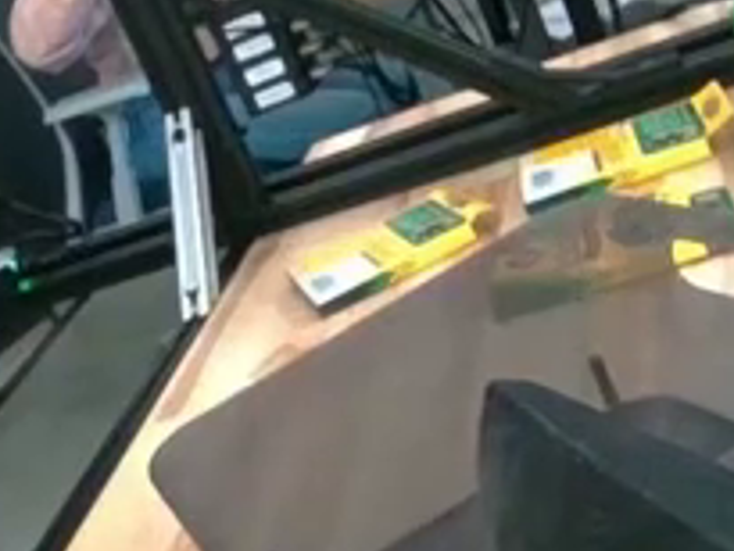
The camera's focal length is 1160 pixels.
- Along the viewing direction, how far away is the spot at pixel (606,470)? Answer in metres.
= 0.09
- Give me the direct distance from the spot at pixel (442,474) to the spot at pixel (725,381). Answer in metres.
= 0.10
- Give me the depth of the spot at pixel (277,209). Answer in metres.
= 0.81
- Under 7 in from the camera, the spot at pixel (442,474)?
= no
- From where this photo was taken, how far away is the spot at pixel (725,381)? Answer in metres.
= 0.41
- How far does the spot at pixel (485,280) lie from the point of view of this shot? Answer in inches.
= 17
